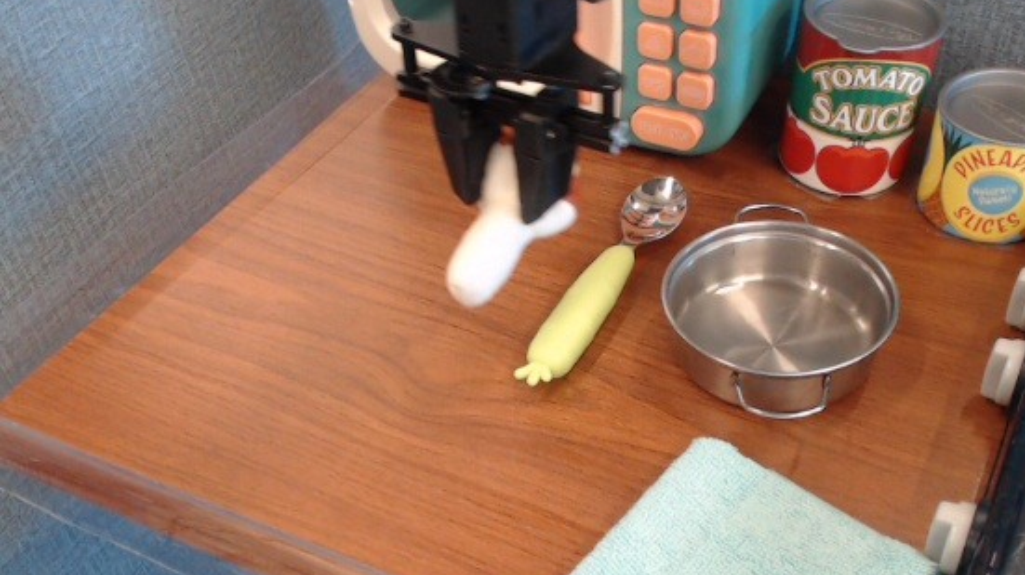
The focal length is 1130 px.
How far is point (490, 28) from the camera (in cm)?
41.4
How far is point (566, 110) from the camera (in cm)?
43.1
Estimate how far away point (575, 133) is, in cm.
43.1
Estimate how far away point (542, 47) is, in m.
0.428
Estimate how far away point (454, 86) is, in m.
0.443
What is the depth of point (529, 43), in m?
0.419
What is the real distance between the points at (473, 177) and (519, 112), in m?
0.042
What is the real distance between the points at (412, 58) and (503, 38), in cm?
5.8
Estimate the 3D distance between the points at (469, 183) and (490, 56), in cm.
6.2
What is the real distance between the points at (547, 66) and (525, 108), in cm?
2.0
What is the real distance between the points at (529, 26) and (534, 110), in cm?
3.0
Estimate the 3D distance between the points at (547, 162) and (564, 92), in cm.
2.7
